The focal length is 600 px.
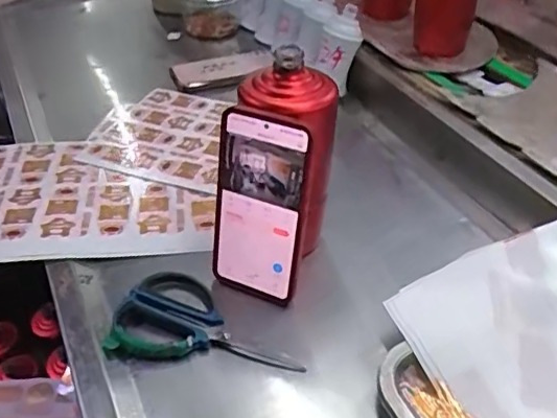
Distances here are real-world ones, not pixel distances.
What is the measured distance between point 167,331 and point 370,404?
0.174 meters

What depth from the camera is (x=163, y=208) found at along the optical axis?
0.639 m

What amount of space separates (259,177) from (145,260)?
0.161 m

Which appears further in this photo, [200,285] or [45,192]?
[45,192]

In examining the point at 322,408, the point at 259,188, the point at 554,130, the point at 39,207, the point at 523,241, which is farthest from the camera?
the point at 554,130

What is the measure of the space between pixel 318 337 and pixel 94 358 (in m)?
0.186

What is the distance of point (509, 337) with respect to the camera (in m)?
0.484

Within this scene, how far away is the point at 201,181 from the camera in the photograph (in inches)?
26.70

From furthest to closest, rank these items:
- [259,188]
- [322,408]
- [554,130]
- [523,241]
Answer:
[554,130] → [523,241] → [259,188] → [322,408]

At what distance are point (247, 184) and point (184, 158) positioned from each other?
0.813 feet

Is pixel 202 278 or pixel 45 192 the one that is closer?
pixel 202 278

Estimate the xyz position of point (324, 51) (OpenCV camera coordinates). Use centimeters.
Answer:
(6.5, -22.2, 84.1)

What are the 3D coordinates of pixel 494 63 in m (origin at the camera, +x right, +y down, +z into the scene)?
(0.316, -0.213, 0.881)

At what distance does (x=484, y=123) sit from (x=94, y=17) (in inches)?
27.93

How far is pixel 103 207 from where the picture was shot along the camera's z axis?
63.4cm

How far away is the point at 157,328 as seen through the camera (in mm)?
499

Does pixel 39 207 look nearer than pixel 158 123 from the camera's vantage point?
Yes

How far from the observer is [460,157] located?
2.448ft

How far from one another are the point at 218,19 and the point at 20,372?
2.229 feet

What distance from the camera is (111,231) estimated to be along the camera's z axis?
0.603m

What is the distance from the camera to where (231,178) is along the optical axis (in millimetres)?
507

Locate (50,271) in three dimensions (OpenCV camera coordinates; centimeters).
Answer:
(-21.5, 5.9, 55.5)

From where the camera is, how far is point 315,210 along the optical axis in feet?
1.798
